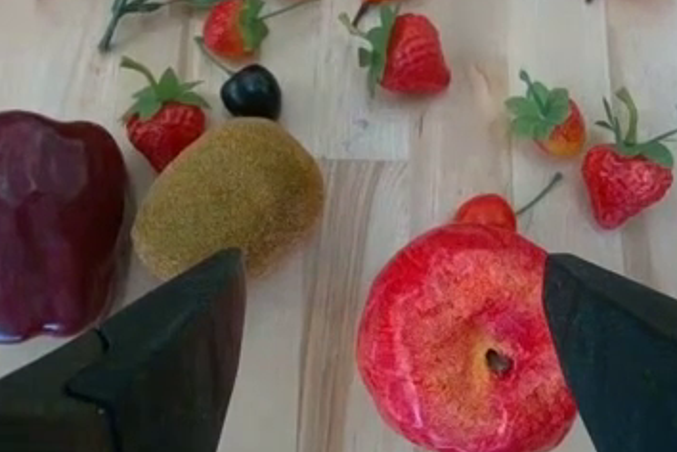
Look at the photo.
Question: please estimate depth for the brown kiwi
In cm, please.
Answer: 21.2 cm

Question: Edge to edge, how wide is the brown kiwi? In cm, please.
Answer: 6.8 cm

